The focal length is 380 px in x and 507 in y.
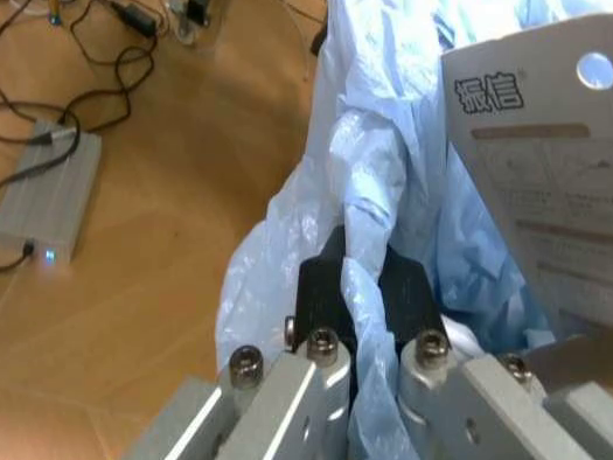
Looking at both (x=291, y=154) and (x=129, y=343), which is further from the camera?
(x=291, y=154)

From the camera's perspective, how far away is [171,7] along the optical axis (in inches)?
49.16

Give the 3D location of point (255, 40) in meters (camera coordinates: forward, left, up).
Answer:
(1.451, 0.192, 0.536)

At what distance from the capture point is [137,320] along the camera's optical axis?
80.9 cm

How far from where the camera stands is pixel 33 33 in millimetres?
1064

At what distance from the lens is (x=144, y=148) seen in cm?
102.6

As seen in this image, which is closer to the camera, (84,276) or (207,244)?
(84,276)

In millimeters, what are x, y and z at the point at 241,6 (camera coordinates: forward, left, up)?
(1527, 257, 663)

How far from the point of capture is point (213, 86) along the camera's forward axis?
124.3cm

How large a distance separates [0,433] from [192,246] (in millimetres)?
441

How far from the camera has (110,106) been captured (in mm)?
1050

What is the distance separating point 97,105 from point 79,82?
0.07m

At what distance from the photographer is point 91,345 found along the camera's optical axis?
2.475ft

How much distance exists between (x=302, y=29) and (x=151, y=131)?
0.82 m

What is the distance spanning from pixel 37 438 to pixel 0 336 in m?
0.17

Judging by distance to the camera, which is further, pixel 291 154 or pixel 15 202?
pixel 291 154

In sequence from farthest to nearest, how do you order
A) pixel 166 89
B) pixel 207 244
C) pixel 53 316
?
1. pixel 166 89
2. pixel 207 244
3. pixel 53 316

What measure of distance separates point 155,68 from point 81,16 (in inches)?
9.33

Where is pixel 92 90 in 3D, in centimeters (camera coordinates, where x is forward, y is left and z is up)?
(105.1, 57.7, 28.2)

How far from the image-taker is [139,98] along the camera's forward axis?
1.10 meters

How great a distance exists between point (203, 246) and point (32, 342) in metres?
0.37

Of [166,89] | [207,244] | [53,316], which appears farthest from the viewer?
[166,89]

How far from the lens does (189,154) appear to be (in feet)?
3.53
